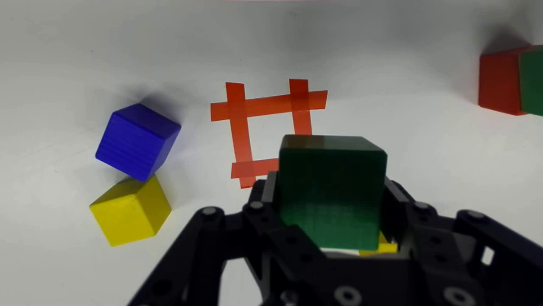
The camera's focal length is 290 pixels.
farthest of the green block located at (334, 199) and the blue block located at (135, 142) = the blue block
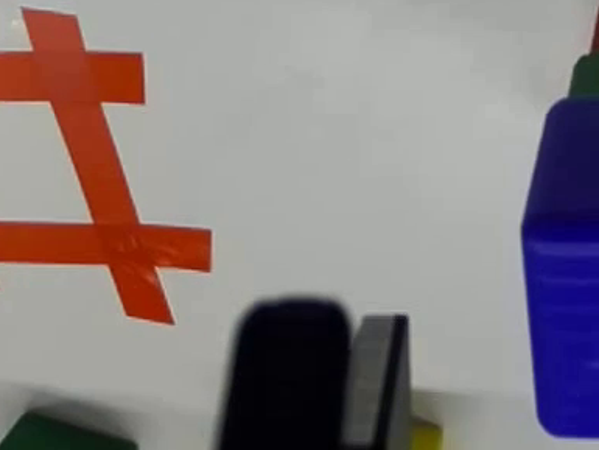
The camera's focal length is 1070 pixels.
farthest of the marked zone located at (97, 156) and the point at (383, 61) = the marked zone located at (97, 156)
